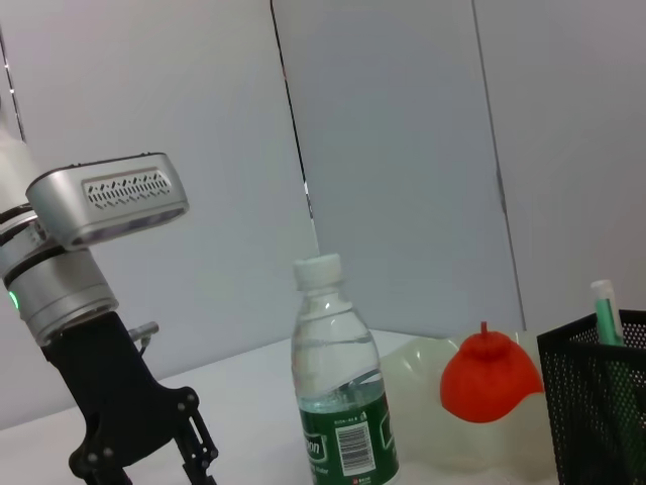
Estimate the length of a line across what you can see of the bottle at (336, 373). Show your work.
Physical size ~ 5.7 cm
Edges: (293, 381), (380, 365)
Size in the image = sqrt((380 - 293)**2 + (381 - 365)**2) = 88 px
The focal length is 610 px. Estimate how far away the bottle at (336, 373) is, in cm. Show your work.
Distance = focal length * physical size / size in the image = 610 * 5.7 / 88 = 39.5 cm
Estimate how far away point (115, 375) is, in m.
0.360
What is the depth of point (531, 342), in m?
0.573
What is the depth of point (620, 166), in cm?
57.3
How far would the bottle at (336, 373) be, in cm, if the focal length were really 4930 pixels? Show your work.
Distance = focal length * physical size / size in the image = 4930 * 5.7 / 88 = 319.3 cm
